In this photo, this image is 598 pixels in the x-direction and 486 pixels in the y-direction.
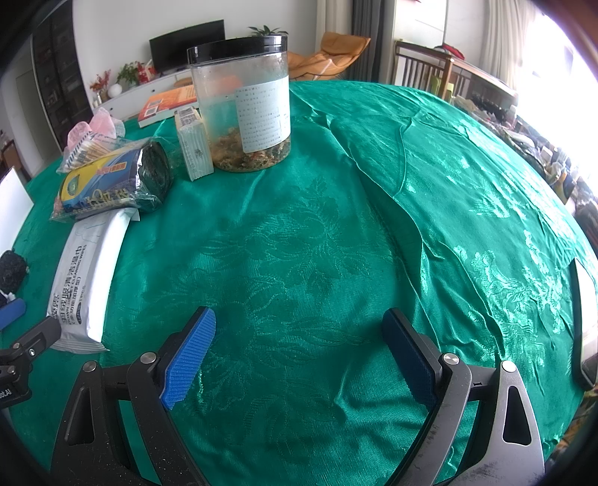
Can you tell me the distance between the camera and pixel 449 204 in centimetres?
30.8

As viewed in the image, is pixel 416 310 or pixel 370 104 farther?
pixel 370 104

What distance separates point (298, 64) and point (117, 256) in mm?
2080

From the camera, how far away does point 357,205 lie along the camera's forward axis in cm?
30.0

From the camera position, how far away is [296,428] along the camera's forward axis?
0.150m

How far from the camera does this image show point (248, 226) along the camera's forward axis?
0.279m

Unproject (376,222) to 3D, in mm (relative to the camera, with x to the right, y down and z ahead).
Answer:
(100, -34, 282)

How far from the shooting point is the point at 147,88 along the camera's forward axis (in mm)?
1921

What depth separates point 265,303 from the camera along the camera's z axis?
0.220 metres

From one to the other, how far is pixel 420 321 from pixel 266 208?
228 millimetres

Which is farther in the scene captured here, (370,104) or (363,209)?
(370,104)

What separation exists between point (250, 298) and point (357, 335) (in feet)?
0.359

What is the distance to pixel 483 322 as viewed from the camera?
193 millimetres

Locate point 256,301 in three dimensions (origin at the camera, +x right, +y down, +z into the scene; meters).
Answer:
(-0.040, 0.051, 0.221)

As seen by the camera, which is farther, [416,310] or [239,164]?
[239,164]

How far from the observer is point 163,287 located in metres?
0.228

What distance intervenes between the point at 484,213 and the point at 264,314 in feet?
1.261

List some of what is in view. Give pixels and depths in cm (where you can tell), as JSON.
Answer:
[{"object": "black lid", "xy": [240, 49]}, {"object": "small box", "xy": [194, 148], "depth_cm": 30.6}]
